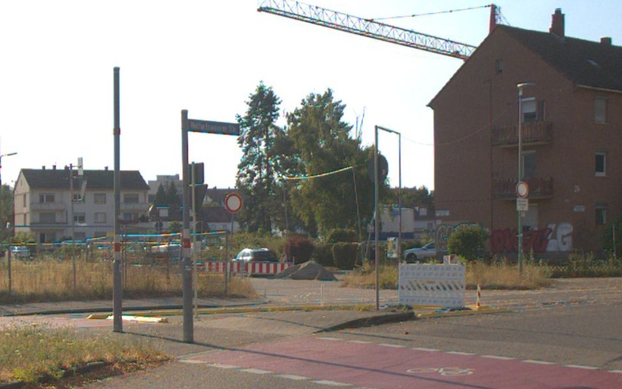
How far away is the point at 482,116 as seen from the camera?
65218 millimetres

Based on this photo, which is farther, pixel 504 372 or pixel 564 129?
pixel 564 129

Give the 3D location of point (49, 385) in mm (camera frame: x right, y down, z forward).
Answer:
(-2759, 1930, 11558)

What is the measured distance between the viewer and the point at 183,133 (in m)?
18.2

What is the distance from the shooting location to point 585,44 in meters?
68.9

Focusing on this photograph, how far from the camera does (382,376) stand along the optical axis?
42.5ft

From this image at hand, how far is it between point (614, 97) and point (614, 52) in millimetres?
5679

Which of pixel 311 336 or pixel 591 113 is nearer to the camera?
pixel 311 336

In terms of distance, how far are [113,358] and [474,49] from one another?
178 feet

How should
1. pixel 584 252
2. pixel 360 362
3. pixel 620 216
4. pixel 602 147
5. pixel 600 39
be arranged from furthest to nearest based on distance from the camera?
1. pixel 600 39
2. pixel 602 147
3. pixel 620 216
4. pixel 584 252
5. pixel 360 362

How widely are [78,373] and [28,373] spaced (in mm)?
965

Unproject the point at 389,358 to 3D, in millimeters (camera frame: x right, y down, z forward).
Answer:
(1039, 2077, 14890)

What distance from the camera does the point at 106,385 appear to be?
470 inches

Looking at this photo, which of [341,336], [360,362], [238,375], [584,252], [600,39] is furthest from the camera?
[600,39]

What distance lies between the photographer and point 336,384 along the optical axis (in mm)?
12220

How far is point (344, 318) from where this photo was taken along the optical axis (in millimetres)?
21102

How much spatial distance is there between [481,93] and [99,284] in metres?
38.4

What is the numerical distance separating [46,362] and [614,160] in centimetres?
5472

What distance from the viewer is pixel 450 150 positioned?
67.0 m

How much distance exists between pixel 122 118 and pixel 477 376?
960 centimetres

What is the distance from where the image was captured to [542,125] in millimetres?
61459

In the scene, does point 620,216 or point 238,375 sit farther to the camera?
point 620,216

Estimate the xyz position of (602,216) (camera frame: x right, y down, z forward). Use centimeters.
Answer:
(1587, 119, 6296)
